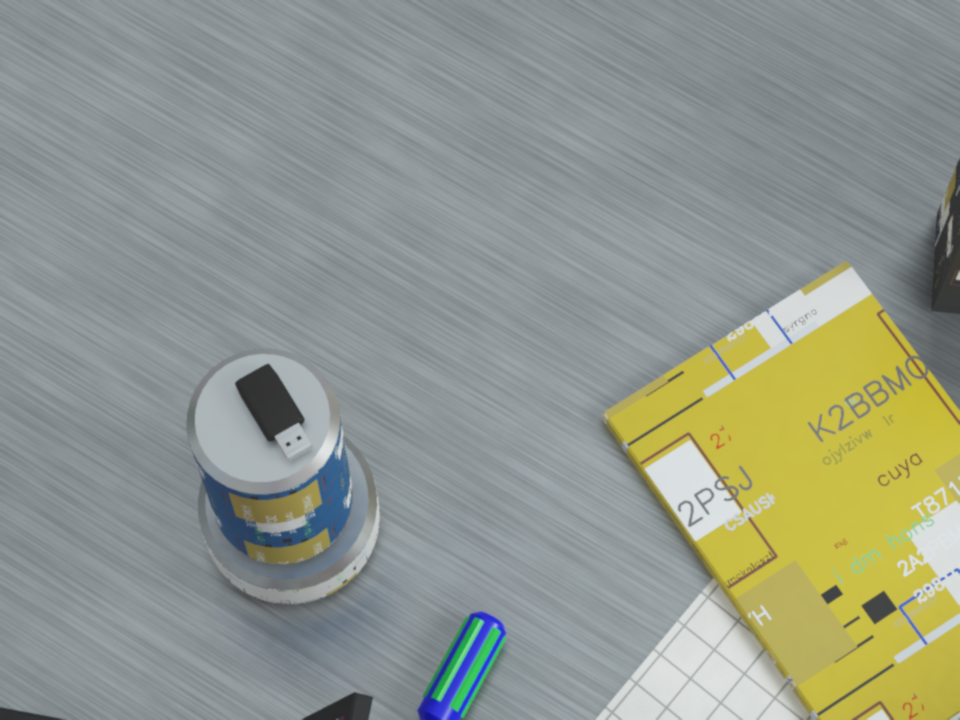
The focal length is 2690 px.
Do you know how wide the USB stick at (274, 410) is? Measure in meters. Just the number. 0.018
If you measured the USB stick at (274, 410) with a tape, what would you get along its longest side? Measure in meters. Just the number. 0.042
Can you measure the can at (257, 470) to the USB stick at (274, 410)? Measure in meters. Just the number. 0.027
